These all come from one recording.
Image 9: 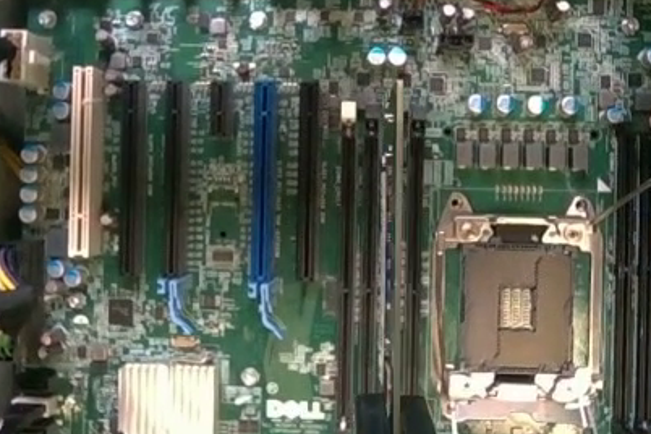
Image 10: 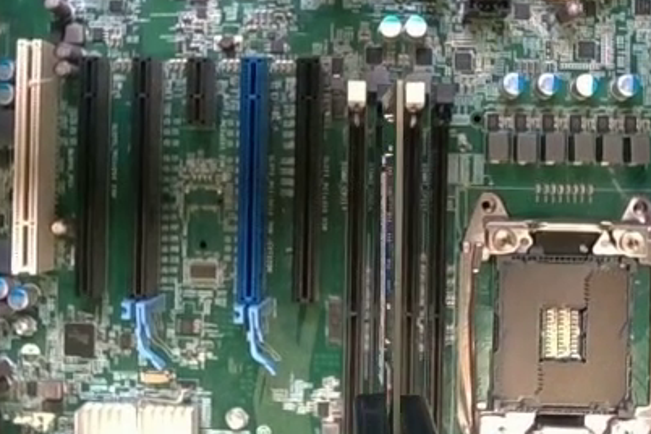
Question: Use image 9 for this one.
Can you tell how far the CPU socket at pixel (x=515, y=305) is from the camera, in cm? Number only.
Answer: 29.0

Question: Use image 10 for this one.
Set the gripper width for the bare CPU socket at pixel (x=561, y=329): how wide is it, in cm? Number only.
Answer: 4.9

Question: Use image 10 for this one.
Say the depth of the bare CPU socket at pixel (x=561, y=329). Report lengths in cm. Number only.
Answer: 23.7

